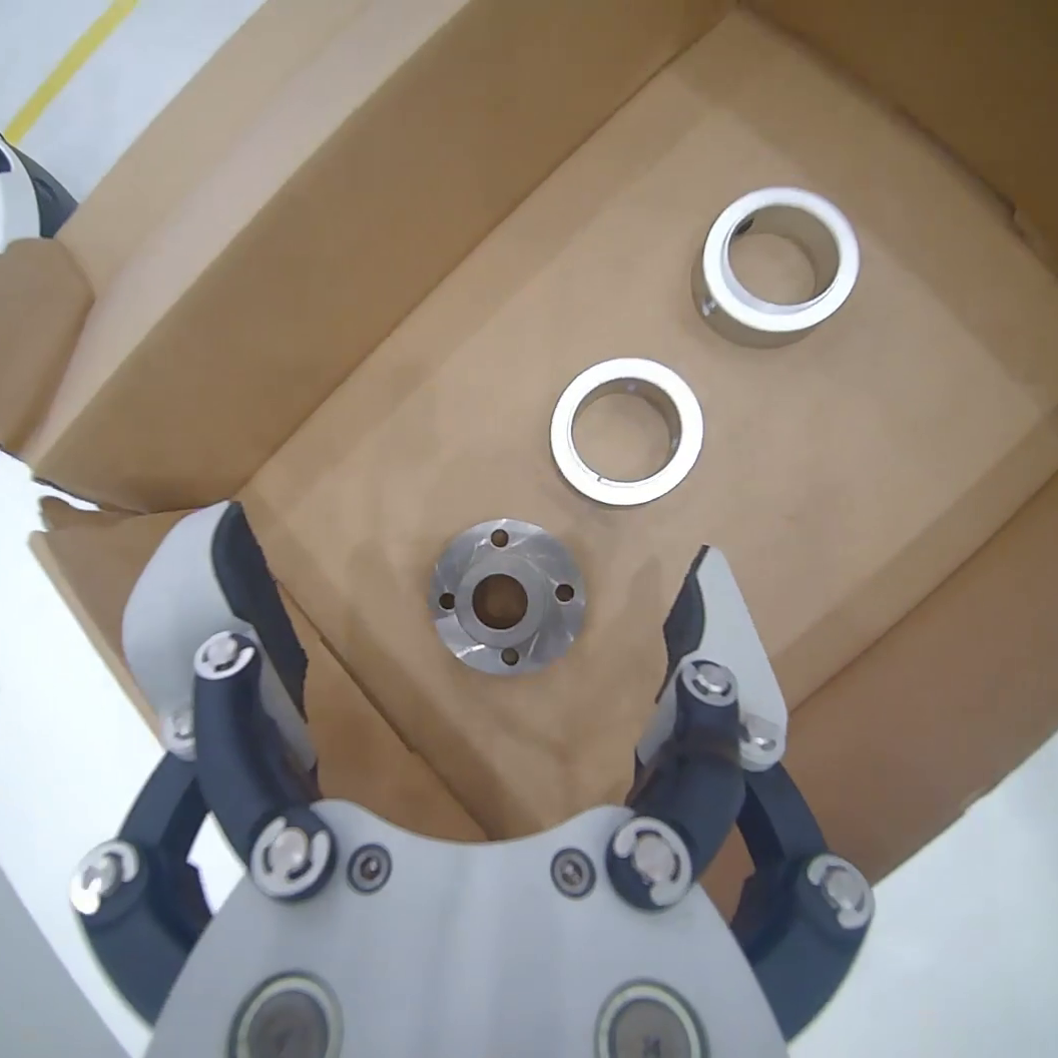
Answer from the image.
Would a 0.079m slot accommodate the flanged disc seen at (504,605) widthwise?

yes

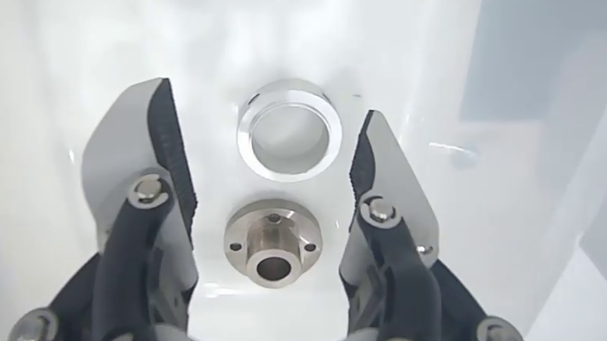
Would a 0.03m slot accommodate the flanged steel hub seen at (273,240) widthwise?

no

